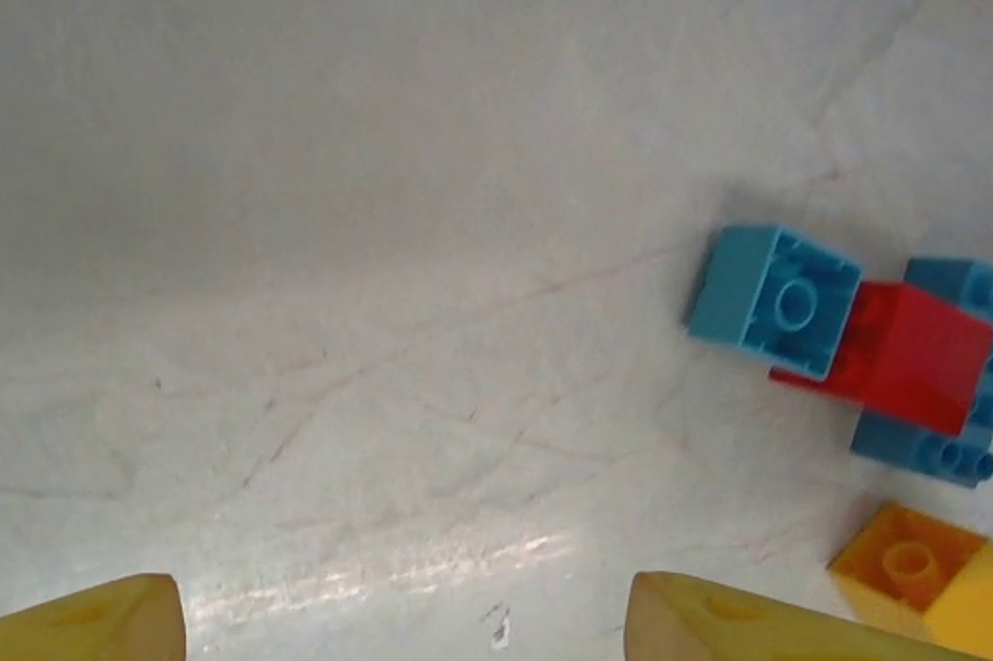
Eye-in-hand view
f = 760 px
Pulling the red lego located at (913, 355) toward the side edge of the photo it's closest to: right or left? right
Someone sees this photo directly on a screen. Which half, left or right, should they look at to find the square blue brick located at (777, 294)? right
